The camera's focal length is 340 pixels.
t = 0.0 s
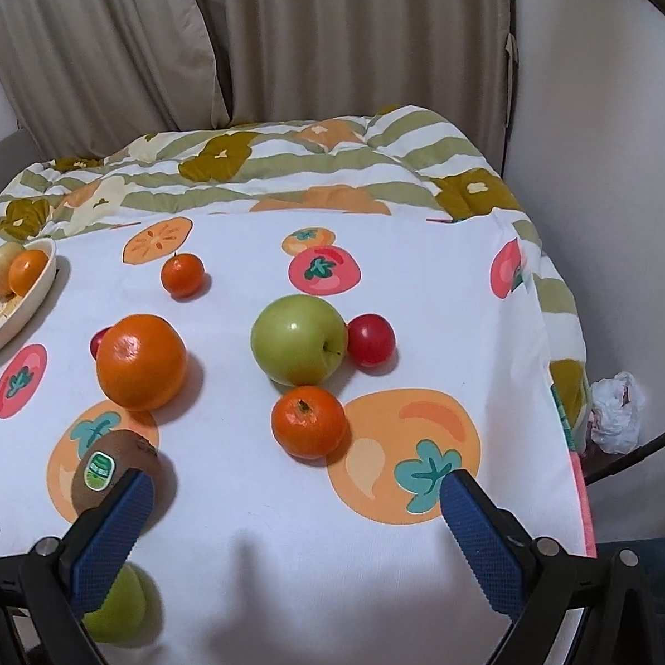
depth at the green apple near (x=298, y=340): 6.9 in
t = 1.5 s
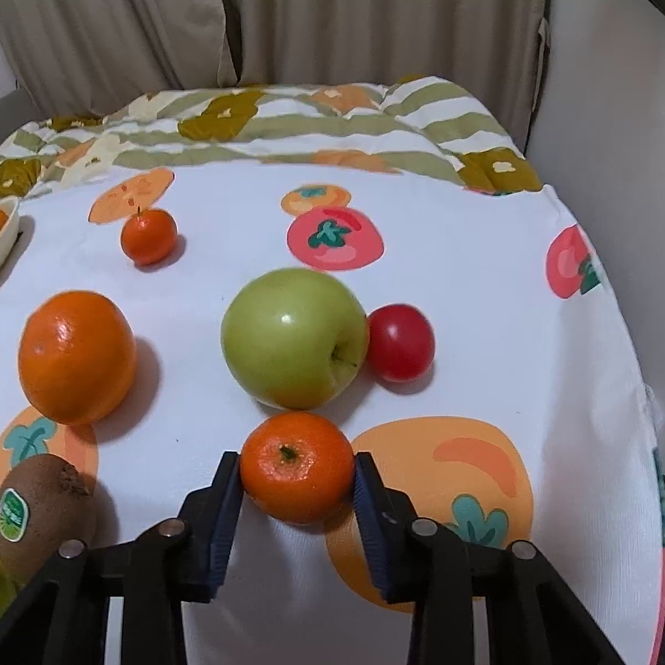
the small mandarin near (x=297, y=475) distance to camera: 4.0 in
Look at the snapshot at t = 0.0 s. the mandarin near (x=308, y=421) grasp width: 1.4 in
